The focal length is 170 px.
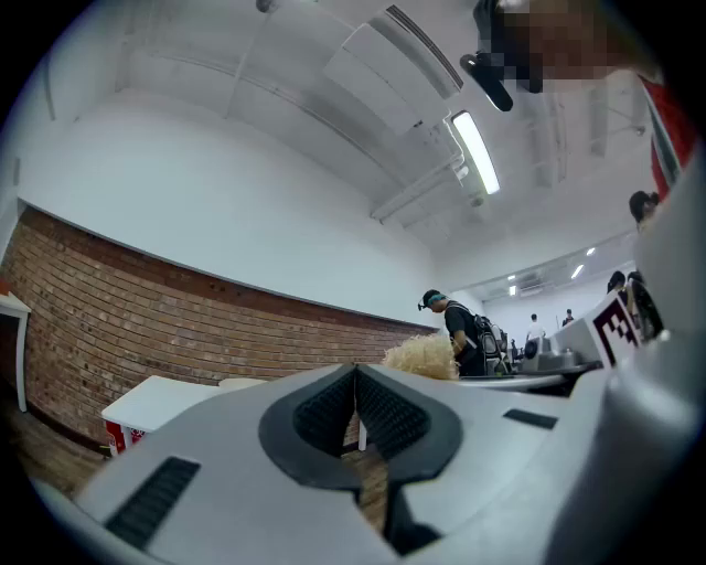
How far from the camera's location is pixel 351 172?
2065mm

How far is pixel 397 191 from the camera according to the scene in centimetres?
233.6

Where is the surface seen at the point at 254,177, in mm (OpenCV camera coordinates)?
(-911, -973, 1267)

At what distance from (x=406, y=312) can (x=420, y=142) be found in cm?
229.5

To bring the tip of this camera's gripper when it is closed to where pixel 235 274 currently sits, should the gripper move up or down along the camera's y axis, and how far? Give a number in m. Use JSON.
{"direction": "up", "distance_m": 0.106}

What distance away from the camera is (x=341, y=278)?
1.64m

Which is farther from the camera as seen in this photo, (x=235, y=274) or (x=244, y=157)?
(x=244, y=157)

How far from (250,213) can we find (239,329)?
917mm

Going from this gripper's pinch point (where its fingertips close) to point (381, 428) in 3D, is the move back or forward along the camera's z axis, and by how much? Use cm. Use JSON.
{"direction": "back", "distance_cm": 3.6}

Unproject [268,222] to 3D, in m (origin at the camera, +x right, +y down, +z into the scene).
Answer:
(-0.708, -0.503, 1.278)

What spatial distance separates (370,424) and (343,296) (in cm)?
151.7

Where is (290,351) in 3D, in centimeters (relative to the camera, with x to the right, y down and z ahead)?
(-50.4, 56.9, 125.4)

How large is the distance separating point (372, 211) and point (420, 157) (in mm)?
1039

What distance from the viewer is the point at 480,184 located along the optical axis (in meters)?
1.88

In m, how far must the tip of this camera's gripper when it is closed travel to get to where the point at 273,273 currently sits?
1.26

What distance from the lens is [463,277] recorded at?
2943mm

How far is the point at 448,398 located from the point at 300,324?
1.45 meters

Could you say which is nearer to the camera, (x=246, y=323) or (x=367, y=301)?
(x=246, y=323)

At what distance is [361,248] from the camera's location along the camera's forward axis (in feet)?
6.46

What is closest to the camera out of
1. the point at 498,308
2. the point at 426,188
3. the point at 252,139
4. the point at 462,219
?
the point at 252,139

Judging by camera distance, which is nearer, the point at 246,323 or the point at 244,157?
the point at 246,323

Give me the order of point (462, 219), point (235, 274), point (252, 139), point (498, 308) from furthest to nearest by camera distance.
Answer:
point (498, 308)
point (462, 219)
point (252, 139)
point (235, 274)

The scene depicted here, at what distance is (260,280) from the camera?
1.13 meters

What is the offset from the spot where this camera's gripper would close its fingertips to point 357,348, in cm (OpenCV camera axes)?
(5.0, 65.8, 160.1)

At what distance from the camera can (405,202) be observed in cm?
218.9

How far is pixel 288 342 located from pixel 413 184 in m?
2.28

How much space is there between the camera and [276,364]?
3.769 ft
